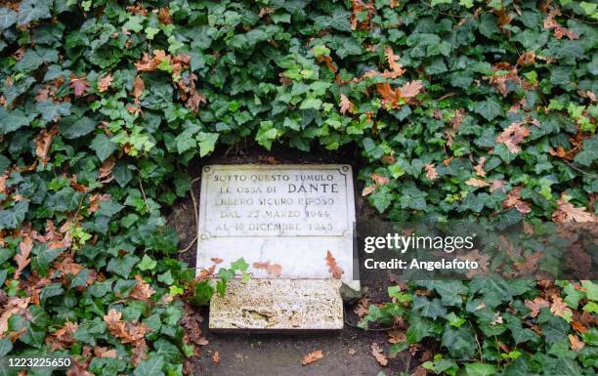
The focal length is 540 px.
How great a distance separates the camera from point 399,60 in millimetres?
3451

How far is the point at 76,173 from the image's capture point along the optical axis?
3.29 m

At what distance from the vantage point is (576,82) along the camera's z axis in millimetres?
3486

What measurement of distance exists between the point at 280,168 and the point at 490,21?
1.65m

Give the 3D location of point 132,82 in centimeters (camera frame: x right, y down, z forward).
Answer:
(-103, -65, 338)

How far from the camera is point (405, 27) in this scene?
3.56 metres

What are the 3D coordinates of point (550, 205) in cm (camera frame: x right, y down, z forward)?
(147, 10, 318)

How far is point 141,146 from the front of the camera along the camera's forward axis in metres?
3.22

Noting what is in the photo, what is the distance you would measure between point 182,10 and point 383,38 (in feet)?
4.25

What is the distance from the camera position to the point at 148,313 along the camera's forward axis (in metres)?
2.96

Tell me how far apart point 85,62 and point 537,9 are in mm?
2972

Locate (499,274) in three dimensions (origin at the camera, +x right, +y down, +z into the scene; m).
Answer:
(1.14, 0.49, 3.09)

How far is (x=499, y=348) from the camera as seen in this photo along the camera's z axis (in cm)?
283

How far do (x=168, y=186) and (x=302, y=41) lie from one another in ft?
4.19

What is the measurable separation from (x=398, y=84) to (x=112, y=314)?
2.15 m

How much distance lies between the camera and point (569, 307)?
9.45 ft

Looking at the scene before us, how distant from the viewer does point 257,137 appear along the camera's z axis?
3338 mm

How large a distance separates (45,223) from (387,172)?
206cm
